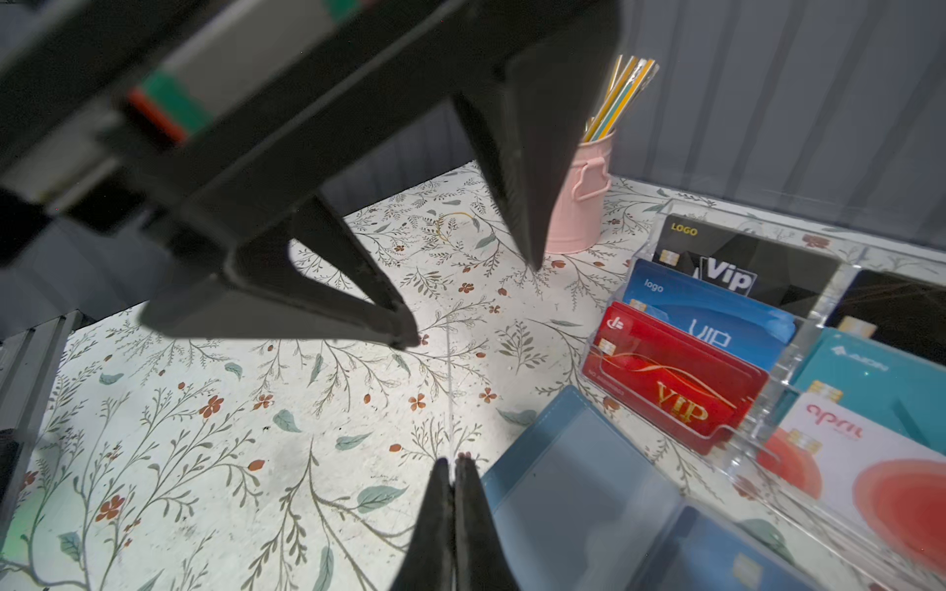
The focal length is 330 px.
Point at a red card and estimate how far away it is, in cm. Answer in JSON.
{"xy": [681, 382], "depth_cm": 20.7}
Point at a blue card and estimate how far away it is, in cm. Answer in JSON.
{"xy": [744, 327], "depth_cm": 19.3}
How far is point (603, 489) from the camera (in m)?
0.174
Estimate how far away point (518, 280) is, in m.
0.357
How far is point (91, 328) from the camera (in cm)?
39.5
